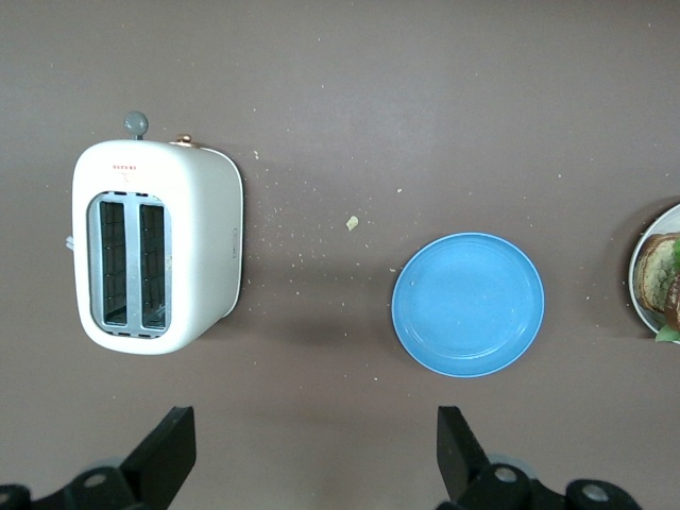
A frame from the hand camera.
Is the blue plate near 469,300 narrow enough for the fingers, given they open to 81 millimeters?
No.
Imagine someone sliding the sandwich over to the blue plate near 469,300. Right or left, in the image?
left
